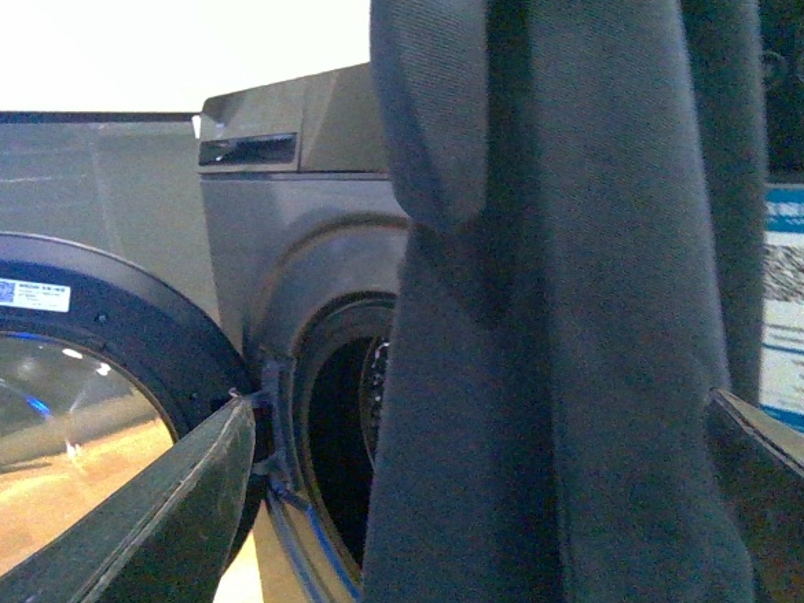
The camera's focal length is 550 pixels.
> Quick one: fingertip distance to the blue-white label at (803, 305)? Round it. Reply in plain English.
Around 8 inches to the blue-white label at (803, 305).
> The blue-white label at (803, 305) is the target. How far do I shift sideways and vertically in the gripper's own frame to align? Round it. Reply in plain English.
It's 6 inches to the right and 2 inches down in the gripper's frame.
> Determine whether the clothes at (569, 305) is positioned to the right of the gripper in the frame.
Yes.
